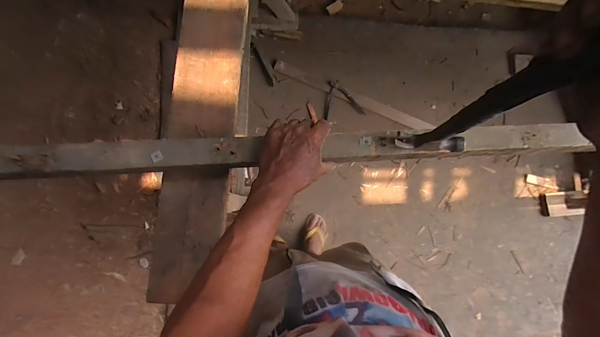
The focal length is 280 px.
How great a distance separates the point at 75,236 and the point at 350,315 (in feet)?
4.053

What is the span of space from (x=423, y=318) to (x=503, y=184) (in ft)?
4.156

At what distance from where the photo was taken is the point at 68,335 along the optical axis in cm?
113.8

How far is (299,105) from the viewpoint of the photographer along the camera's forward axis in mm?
1227

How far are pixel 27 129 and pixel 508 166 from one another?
6.682ft

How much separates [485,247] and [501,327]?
0.358 metres

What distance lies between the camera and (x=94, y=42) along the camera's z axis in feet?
3.546

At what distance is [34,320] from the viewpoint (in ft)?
3.585

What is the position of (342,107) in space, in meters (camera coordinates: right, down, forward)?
(0.187, -0.267, 1.230)

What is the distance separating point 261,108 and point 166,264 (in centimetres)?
84.0

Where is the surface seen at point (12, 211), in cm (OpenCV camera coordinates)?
(-109.2, 16.5, 106.3)

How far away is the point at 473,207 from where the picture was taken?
1277 mm

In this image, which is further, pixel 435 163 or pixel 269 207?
pixel 435 163

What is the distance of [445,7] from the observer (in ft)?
4.459

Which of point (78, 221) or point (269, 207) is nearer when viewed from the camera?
point (269, 207)

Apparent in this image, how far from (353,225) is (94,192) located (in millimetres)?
1086

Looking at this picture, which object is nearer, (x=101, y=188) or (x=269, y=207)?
(x=269, y=207)

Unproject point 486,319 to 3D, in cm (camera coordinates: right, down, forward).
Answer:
(84.4, 68.2, 126.5)

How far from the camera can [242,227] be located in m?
0.339

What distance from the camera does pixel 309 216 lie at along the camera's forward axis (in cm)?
121.7

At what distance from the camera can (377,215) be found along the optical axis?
128.1 centimetres
